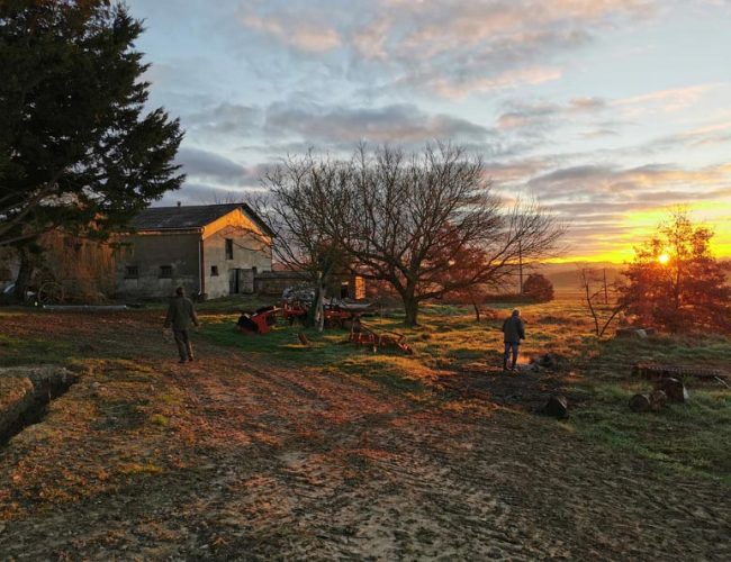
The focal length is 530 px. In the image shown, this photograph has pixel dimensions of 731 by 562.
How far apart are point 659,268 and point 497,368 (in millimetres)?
14754

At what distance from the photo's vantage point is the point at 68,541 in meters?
4.21

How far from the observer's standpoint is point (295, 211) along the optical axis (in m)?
22.2

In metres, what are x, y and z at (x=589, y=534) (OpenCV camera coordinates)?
(2.10, 2.37, 4.96)

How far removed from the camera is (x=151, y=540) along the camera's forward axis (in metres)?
4.28

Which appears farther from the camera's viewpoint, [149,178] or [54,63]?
[149,178]

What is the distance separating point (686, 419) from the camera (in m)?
10.2

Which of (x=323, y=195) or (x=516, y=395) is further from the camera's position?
(x=323, y=195)

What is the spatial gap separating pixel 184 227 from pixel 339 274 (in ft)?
41.9

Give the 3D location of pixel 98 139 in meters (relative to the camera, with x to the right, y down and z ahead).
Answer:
(-6.91, -3.65, 13.72)

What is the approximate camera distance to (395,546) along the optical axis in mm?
4414

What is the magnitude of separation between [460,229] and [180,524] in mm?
22606

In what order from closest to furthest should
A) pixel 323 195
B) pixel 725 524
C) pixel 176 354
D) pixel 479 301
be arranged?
pixel 725 524
pixel 176 354
pixel 323 195
pixel 479 301

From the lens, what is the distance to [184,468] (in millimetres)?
5988

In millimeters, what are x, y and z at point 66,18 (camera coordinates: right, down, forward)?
(-7011, -6166, 12453)

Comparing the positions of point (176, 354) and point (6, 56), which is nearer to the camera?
point (6, 56)

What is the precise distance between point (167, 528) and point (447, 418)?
571 centimetres

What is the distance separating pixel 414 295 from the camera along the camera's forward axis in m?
27.5

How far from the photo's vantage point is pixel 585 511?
18.1 feet

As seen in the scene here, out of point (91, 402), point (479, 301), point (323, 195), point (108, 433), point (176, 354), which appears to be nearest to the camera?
point (108, 433)

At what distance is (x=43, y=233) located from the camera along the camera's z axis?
1395cm

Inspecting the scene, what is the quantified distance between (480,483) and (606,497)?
1.42 metres

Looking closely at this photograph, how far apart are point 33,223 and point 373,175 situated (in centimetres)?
1551
